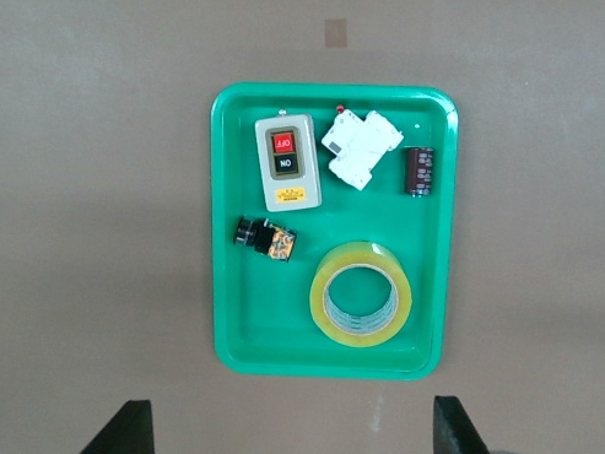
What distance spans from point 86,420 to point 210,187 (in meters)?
0.350

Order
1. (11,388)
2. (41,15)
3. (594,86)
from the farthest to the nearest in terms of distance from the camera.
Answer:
(11,388)
(41,15)
(594,86)

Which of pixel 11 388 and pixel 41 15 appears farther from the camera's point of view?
pixel 11 388

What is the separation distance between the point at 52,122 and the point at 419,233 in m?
0.438

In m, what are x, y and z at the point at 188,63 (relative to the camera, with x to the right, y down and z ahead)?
(-0.125, -0.180, 0.527)

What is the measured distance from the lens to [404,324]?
56.1 centimetres

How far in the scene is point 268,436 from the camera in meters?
0.606

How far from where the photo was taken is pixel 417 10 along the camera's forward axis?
49.6 cm

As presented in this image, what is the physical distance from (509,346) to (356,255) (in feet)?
0.746

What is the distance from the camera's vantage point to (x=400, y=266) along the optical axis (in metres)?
0.522

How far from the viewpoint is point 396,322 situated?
0.515m

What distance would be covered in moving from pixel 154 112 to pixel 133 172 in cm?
7.3

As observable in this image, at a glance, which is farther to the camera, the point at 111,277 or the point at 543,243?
the point at 111,277

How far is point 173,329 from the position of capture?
1.930ft

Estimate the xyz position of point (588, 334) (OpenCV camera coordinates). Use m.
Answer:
(0.340, 0.128, 0.545)

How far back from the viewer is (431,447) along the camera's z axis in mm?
590

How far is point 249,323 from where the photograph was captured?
58.0 centimetres

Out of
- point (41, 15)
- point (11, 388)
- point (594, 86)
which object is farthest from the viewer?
point (11, 388)

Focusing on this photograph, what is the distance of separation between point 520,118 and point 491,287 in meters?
0.194

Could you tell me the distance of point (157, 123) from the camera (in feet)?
1.778

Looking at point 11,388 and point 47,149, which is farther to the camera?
point 11,388

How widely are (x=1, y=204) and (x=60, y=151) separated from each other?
0.327 feet

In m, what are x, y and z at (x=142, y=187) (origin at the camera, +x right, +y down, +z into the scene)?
(-0.184, -0.046, 0.558)
